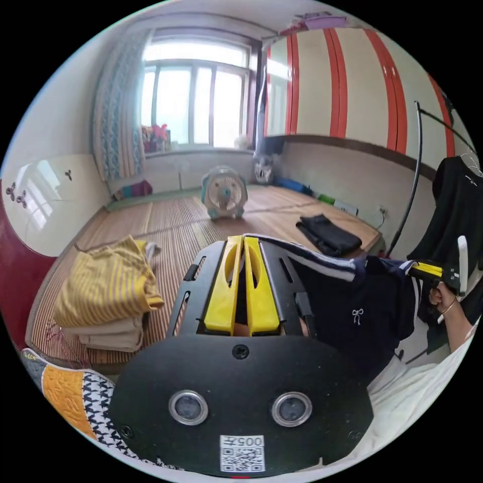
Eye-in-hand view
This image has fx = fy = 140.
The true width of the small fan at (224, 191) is 359 mm.
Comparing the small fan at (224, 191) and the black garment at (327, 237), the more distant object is the small fan.
